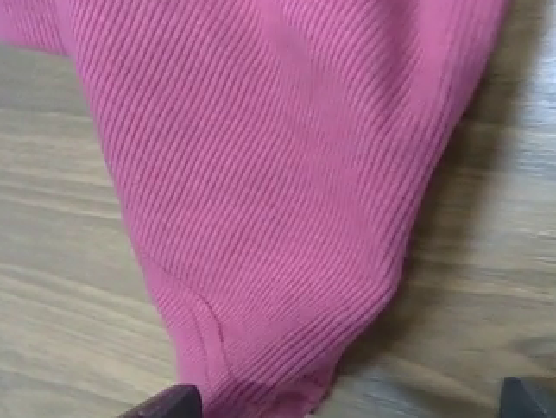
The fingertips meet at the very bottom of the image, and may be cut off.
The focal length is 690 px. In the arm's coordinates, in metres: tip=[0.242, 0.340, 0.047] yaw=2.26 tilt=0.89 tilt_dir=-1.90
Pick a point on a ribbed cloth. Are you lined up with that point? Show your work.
Ribbed cloth: pixel (278, 52)
Going straight down, the gripper lands at: (397, 380)
Gap right in the picture ≈ -0.017 m
Gap up in the picture ≈ 0.075 m
Picture right, in the arm's axes = (cos(yaw), sin(yaw)) = (cos(2.26), sin(2.26)) = (-0.636, 0.772)
Picture up, in the arm's axes = (-sin(yaw), cos(yaw)) = (-0.772, -0.636)
Move = gap right * picture right + gap up * picture up = -0.017 * (-0.636, 0.772) + 0.075 * (-0.772, -0.636) = (-0.047, -0.061) m
Target = tip + move = (0.242, 0.340) + (-0.047, -0.061) = (0.195, 0.279) m
Distance to move = sqrt((-0.047)^2 + (-0.061)^2) = 0.077 m
Lined up (within 0.02 m)? 0.077 >= 0.02, so no
